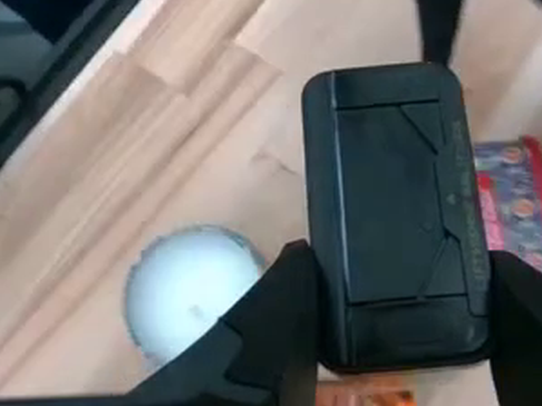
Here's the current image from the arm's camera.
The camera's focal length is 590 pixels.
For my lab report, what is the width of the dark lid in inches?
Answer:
1.2
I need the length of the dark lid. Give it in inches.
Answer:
2.2
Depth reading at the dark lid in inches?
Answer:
4.1
